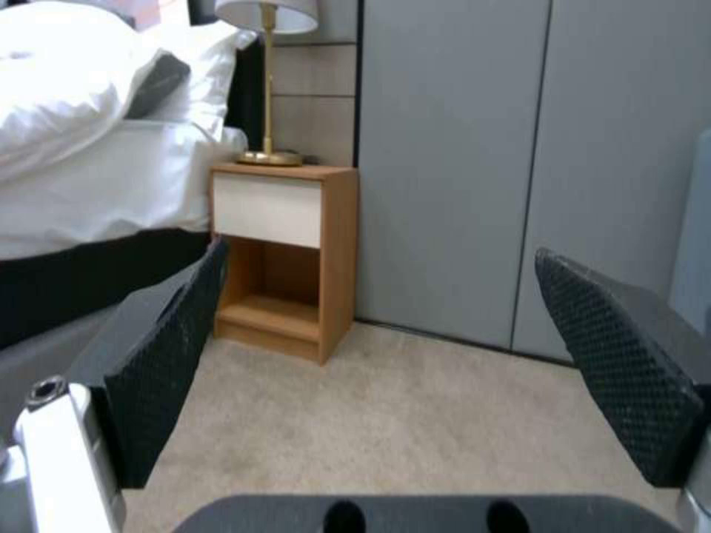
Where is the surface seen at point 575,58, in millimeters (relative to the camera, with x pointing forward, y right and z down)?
(955, 589, -420)

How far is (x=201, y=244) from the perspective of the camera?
1111 mm

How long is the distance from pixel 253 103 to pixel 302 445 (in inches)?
34.88

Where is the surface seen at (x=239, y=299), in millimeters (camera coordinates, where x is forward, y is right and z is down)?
(1229, -398, 84)

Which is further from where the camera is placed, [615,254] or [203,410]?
[615,254]

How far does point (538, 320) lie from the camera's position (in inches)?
43.23

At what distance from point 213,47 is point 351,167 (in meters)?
0.505

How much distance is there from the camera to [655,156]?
0.932m

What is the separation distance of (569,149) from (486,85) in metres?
0.267

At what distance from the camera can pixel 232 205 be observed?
1.036 meters

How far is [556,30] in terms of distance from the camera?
959 millimetres

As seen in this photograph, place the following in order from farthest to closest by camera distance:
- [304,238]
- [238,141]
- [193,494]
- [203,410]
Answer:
[238,141]
[304,238]
[203,410]
[193,494]

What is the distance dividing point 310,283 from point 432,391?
1.812 ft

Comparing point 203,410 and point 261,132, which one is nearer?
point 203,410

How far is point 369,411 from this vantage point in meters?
0.865

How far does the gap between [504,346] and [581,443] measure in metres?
0.368

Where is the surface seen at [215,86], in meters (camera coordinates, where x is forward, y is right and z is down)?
(1.110, -0.434, -0.420)

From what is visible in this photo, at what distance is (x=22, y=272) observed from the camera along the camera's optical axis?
26.35 inches

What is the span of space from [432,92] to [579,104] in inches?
15.69

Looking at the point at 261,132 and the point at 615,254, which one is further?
the point at 261,132

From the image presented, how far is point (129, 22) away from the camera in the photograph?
49.26 inches

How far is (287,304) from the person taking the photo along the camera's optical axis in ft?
3.962

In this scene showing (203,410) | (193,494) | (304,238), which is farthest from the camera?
(304,238)
